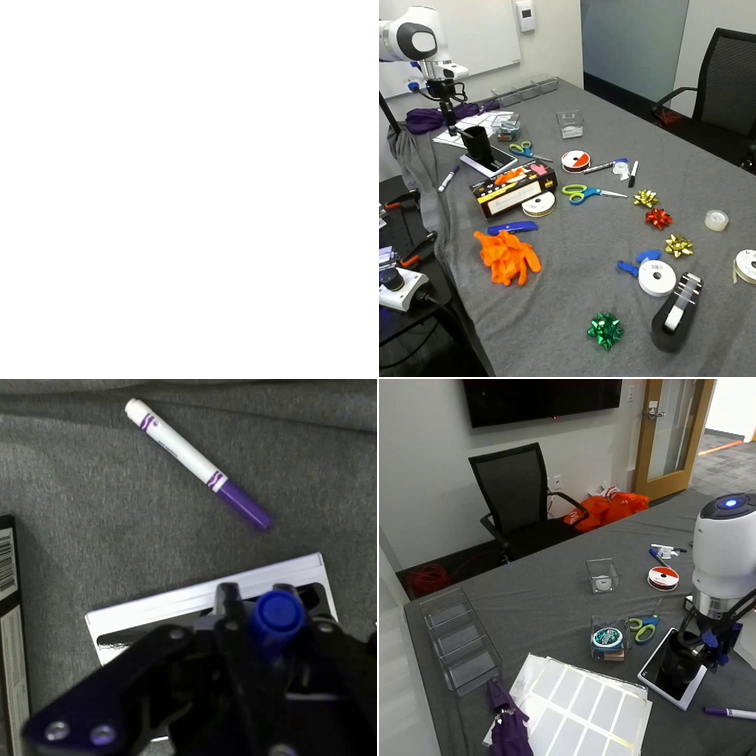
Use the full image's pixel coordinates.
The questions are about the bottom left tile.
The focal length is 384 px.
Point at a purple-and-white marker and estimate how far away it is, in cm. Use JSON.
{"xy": [190, 457], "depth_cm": 28.1}
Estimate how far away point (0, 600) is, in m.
0.299
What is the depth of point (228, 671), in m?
0.097
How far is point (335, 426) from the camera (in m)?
0.270
